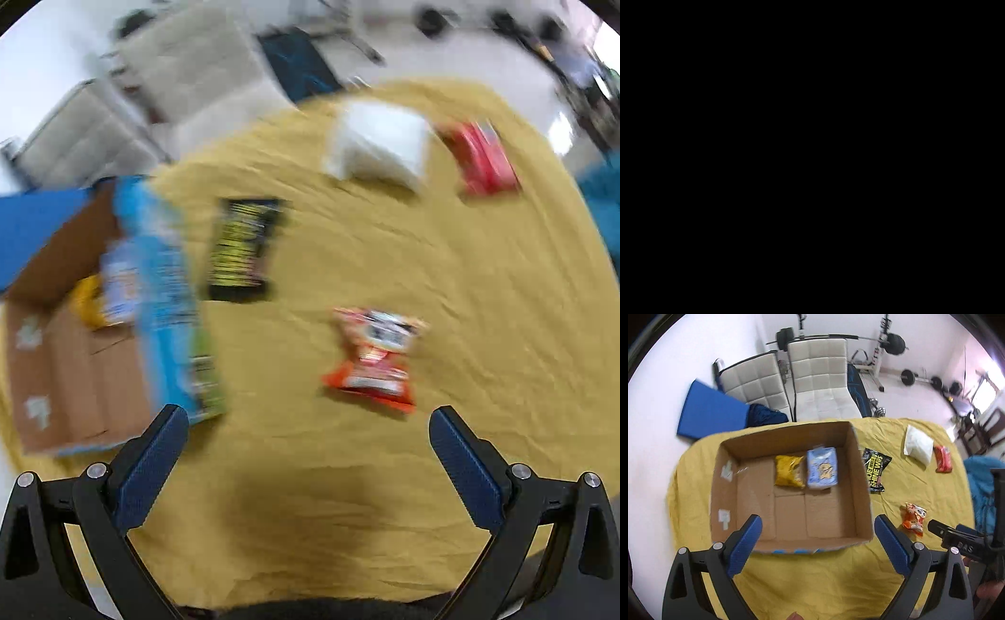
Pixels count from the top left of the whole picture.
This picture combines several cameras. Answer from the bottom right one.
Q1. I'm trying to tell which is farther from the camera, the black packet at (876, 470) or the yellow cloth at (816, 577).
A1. black packet

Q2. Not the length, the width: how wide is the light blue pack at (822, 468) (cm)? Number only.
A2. 6.9

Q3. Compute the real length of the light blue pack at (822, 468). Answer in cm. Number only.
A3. 10.0

